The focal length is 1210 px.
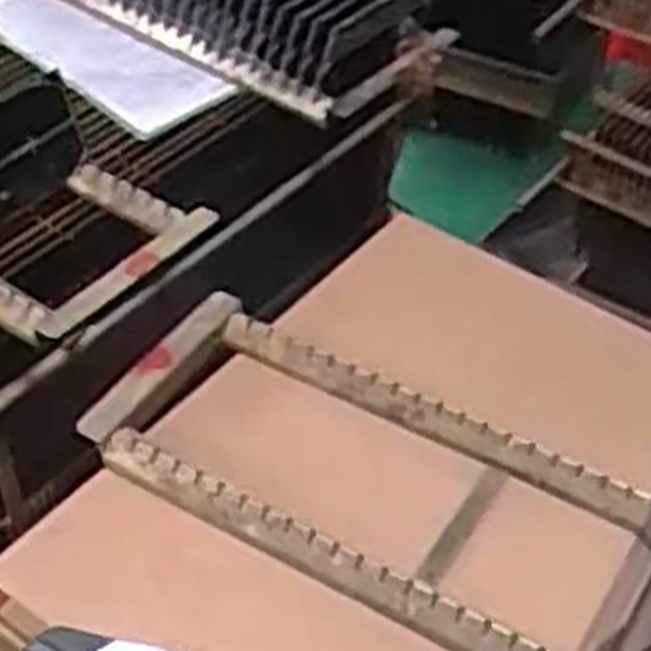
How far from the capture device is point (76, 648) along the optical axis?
14.10 inches

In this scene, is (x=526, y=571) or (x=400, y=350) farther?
(x=400, y=350)

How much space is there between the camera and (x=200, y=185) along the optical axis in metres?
1.165

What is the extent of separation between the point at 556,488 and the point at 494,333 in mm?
207

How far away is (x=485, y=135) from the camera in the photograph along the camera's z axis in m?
2.376

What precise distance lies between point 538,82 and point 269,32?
4.113 ft

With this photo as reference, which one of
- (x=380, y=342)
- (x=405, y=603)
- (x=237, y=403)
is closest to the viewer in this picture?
(x=405, y=603)

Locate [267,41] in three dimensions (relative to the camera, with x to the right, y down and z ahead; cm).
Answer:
(-5.3, -25.9, 111.5)

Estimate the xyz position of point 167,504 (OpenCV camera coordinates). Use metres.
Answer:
(-0.112, 0.127, 0.856)

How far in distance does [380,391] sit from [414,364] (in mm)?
150

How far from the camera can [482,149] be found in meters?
2.396

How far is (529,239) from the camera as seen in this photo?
2278mm

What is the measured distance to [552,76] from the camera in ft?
7.363

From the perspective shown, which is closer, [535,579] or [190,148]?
[535,579]

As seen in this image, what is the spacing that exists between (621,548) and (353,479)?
0.660ft

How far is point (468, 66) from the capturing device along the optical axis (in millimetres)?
2217

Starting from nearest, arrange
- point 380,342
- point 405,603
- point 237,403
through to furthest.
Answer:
point 405,603 < point 237,403 < point 380,342

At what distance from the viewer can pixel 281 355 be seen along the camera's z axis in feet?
3.127

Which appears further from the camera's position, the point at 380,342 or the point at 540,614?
the point at 380,342

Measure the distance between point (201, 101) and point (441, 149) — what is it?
4.236 feet

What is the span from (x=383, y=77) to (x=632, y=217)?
67.7cm

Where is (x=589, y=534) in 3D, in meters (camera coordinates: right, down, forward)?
(0.188, 0.148, 0.848)

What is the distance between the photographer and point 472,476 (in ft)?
2.876
